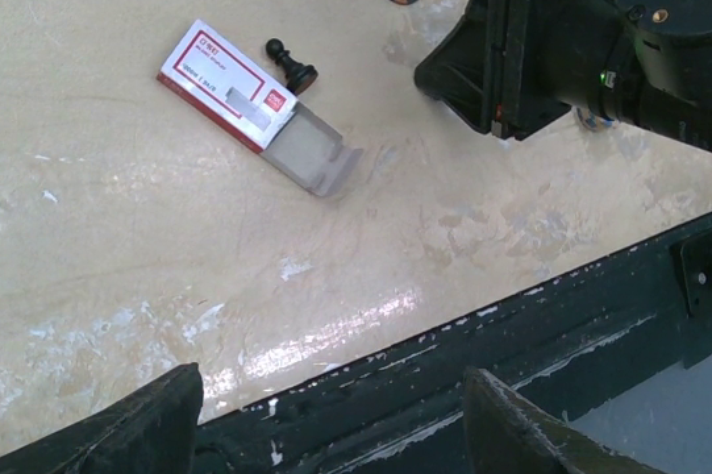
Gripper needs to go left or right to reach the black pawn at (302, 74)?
left
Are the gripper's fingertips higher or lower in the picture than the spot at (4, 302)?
lower
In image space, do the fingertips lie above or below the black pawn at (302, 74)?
below
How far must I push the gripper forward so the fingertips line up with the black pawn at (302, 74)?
0.222 metres
